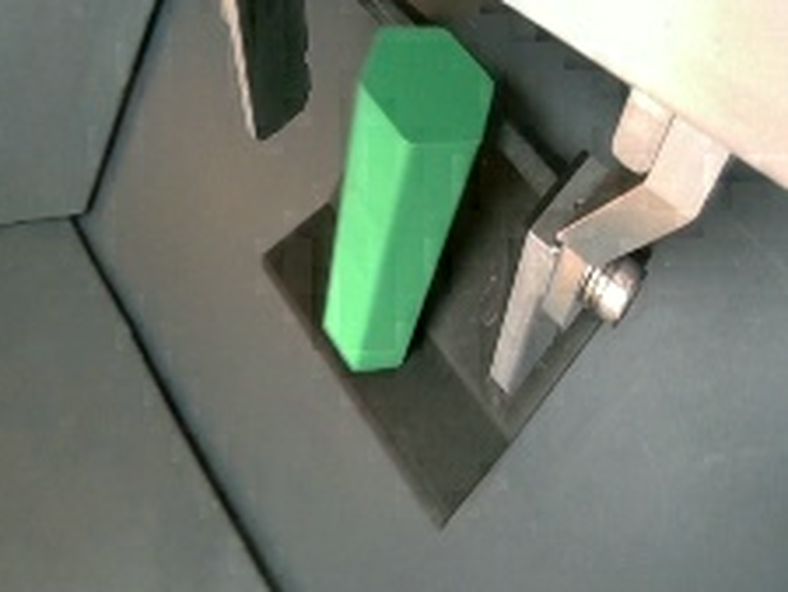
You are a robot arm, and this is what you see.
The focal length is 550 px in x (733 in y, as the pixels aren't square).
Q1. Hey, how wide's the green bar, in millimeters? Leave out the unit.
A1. 36

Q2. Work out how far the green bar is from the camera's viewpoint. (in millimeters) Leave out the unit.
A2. 152

